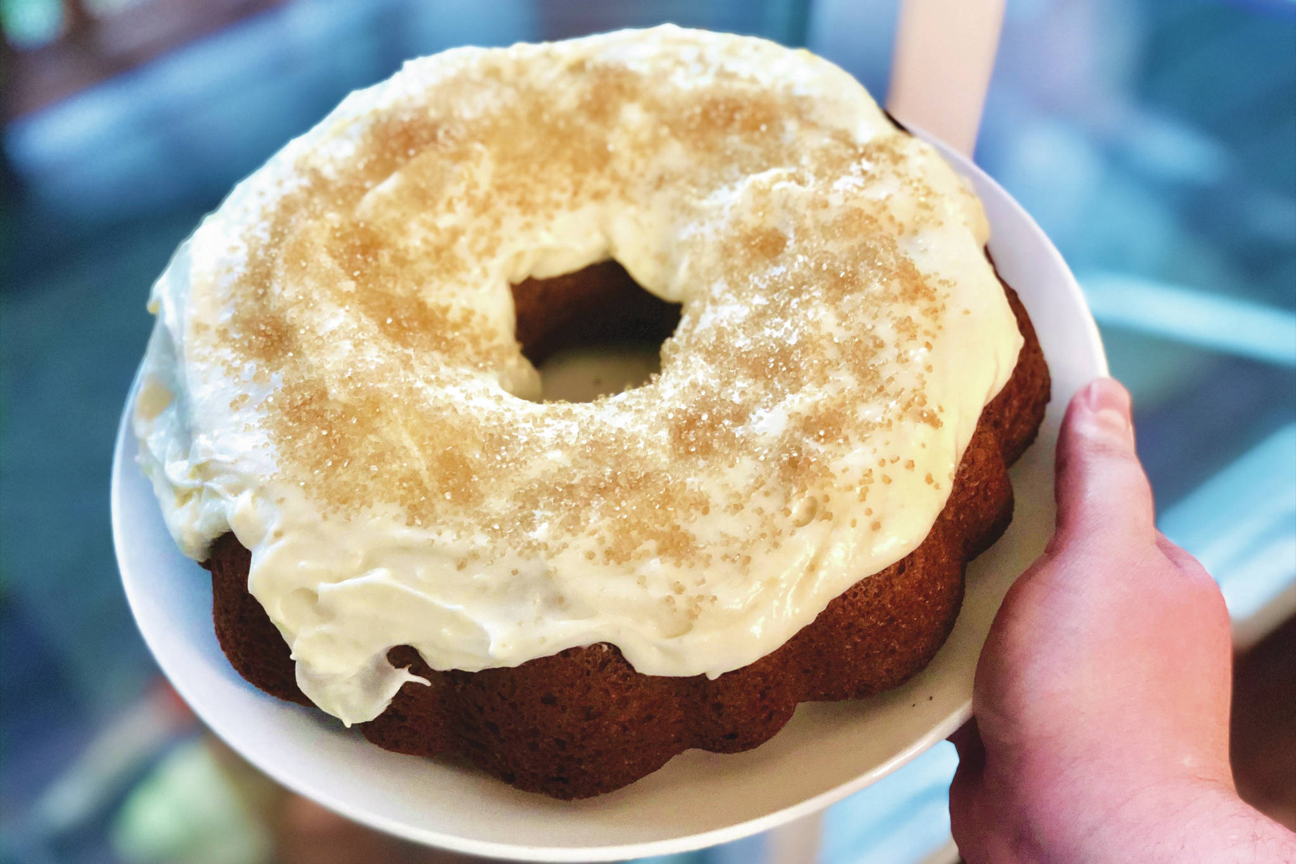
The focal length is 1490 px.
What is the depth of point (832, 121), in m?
0.452
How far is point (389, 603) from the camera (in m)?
0.376
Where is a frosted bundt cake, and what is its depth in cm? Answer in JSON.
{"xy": [600, 500], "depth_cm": 38.3}
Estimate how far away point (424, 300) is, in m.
0.438
